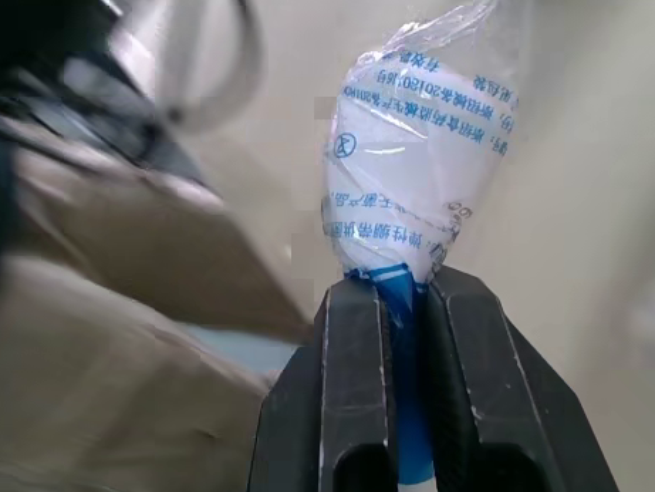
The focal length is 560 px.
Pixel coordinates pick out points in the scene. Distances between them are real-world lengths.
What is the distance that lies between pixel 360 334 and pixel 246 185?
264 mm

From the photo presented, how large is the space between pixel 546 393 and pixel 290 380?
0.100 feet

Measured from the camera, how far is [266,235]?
29.1 centimetres

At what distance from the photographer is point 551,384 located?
65 millimetres

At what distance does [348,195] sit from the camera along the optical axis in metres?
0.091

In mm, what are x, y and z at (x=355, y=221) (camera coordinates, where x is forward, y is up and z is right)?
(89, 4, 4)

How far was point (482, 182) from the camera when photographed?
0.091 m

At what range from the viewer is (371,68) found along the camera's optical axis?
3.66 inches

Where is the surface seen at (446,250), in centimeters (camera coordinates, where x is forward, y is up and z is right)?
(9.0, -0.1, 1.9)

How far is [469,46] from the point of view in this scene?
0.096 metres

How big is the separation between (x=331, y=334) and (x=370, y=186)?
0.028 meters

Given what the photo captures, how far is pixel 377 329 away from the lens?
0.073 metres

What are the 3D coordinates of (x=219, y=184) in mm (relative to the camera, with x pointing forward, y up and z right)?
(357, 40, -70)

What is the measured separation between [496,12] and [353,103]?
3.4 centimetres

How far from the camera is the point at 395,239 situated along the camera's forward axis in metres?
0.087

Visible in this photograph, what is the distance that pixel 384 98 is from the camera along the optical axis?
91mm
